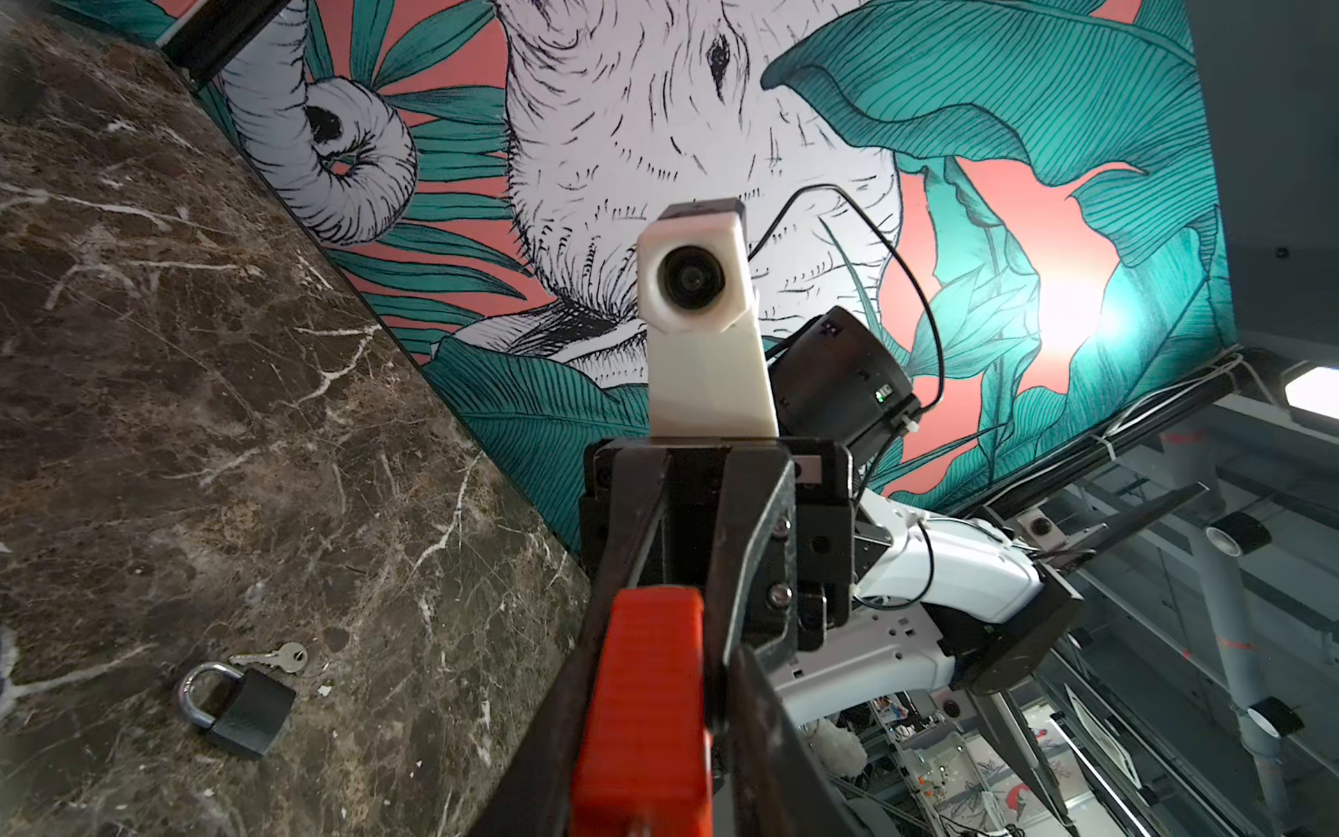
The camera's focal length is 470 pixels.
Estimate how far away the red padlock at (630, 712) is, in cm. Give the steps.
Actual size ≈ 1.9 cm
Endpoints: (588, 712), (704, 712)
Apparent size = 704 - 588 = 116 px
Depth = focal length * actual size / apparent size = 470 * 1.9 / 116 = 7.7 cm
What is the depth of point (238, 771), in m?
0.23
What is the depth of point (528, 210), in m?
0.58
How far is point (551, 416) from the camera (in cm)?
66.3
